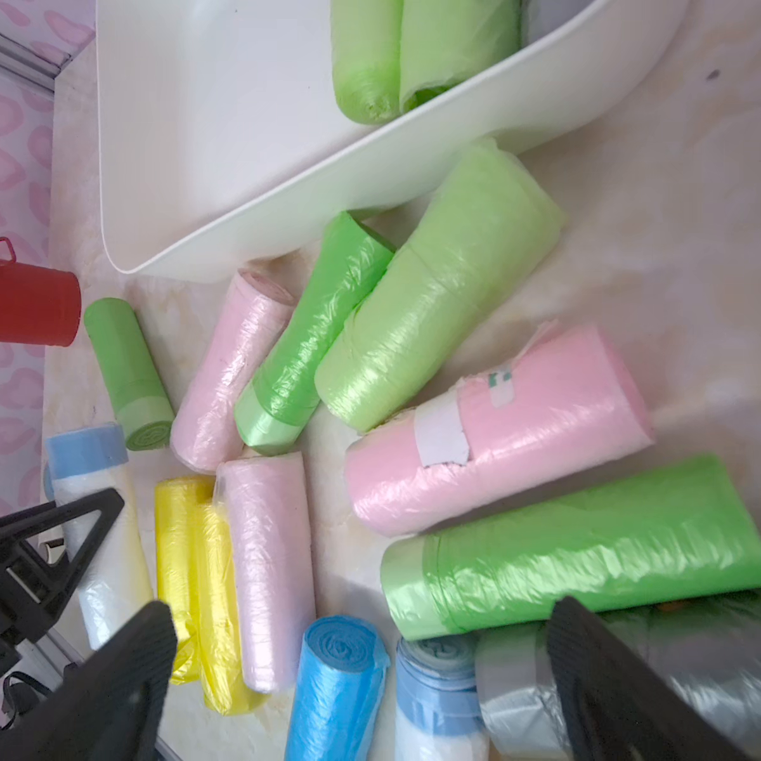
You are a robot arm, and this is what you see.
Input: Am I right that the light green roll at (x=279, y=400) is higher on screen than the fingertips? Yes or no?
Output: yes
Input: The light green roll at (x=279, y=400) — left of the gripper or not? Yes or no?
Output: yes
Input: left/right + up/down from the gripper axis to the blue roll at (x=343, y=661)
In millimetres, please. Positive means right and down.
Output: [-6, 150]
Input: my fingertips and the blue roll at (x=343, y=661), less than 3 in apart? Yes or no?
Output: no
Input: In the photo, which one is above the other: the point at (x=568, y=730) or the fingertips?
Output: the fingertips
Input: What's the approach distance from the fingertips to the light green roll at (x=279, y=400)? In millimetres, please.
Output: 168
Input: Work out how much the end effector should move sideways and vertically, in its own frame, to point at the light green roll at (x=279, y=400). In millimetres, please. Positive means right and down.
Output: [-47, 40]
